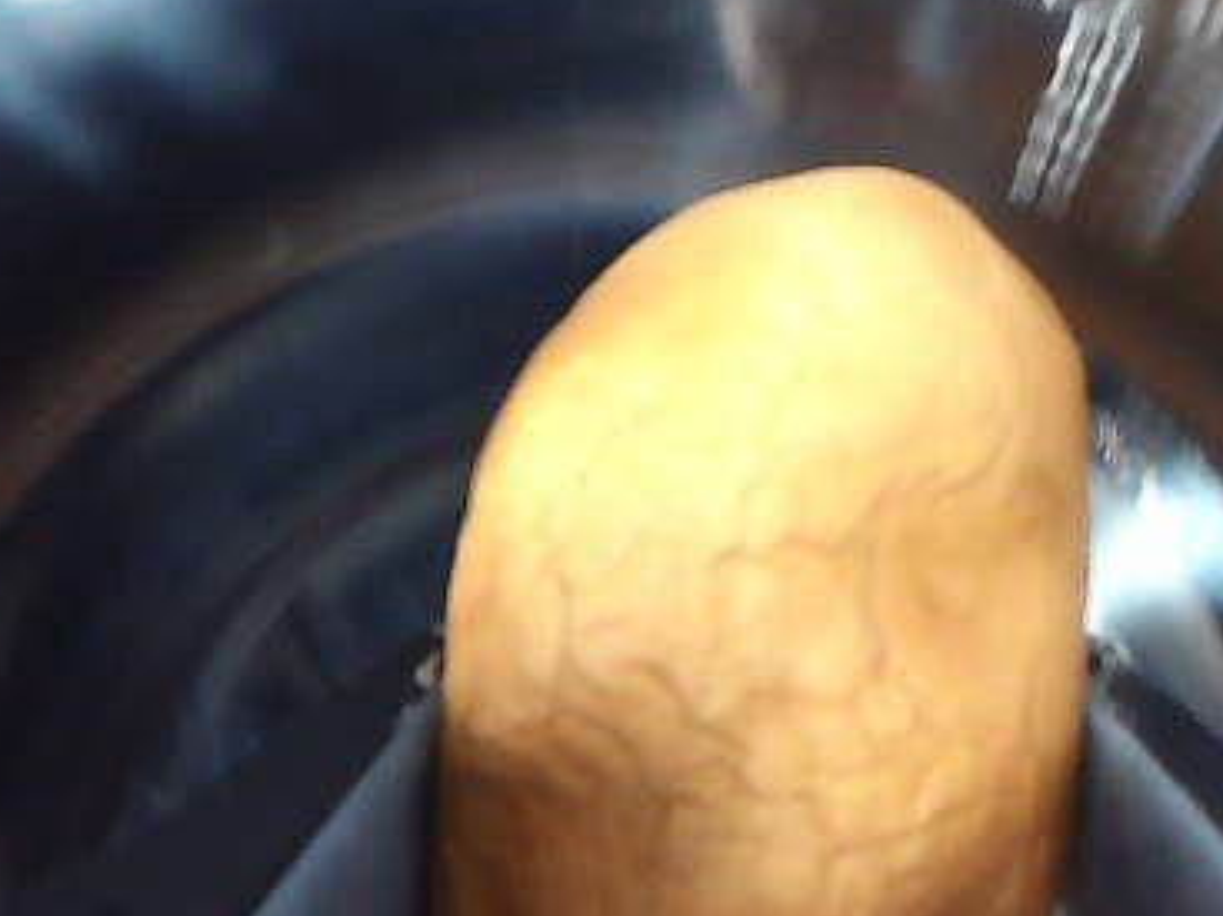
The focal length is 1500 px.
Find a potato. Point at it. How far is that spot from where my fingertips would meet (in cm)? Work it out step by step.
Where the fingertips would meet: pixel (771, 668), depth ≈ 13.4 cm
Potato: pixel (764, 667), depth ≈ 9.4 cm
Ahead = object depth - fingertip depth = 9.4 - 13.4 = -4.0 cm
Right of the fingertips ≈ 0.0 cm
Down from the fingertips ≈ -0.8 cm
Straight-line distance = √(ahead² + right² + down²) = √((-4.0)² + 0.0² + (-0.8)²) = 4.1 cm
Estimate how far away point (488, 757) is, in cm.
10.2
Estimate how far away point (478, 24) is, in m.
0.158
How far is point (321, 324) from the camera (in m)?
0.182
